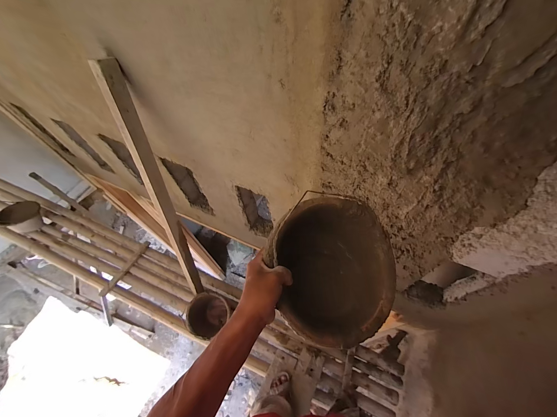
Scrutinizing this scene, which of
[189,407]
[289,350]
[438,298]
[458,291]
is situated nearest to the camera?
[189,407]

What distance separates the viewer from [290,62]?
444mm

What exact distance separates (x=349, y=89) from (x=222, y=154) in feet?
1.585

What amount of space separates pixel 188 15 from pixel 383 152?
0.477 metres

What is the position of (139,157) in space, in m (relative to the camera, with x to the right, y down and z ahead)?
(-0.483, -0.177, 0.819)

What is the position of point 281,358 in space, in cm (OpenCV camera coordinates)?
(1.7, 82.8, 130.2)

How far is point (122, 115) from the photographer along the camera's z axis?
0.727m

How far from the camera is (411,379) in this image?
1.251 m

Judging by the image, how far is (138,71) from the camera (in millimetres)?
675

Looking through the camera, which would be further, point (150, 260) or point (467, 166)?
point (150, 260)

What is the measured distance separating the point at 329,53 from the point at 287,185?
0.428m

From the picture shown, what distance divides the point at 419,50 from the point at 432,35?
0.89 inches

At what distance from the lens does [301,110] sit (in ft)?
1.688

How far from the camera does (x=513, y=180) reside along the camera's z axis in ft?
1.450

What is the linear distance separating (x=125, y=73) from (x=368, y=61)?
0.696 m

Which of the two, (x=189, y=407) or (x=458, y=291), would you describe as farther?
(x=458, y=291)

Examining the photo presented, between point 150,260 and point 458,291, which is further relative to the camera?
point 150,260

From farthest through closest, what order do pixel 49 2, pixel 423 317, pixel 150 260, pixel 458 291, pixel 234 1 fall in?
pixel 150 260 → pixel 423 317 → pixel 458 291 → pixel 49 2 → pixel 234 1

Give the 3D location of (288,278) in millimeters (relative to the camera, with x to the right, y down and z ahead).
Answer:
(15, 109, 365)

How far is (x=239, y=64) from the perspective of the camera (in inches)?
19.49

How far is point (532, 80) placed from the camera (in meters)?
0.317

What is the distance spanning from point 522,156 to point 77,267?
2.914m

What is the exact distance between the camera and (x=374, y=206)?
0.652 m
